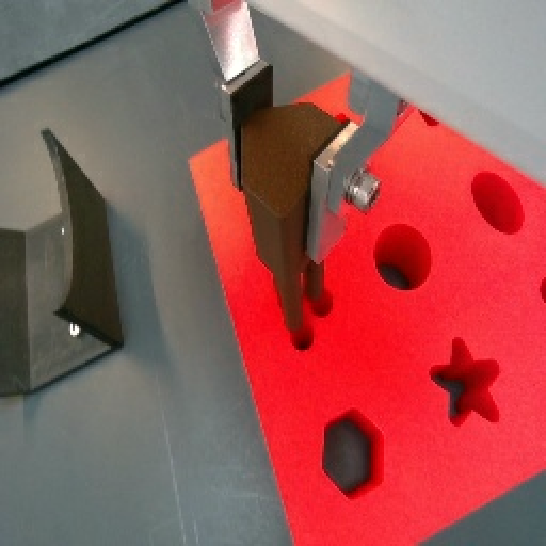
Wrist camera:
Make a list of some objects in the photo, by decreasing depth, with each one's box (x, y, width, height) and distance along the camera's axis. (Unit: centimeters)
1. black curved bracket: [0, 130, 124, 265], 20.8 cm
2. red shape sorting board: [190, 111, 356, 435], 19.3 cm

